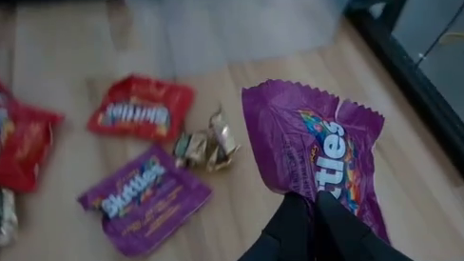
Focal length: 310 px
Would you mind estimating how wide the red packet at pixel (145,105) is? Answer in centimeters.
7.8
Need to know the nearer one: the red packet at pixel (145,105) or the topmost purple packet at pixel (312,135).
topmost purple packet
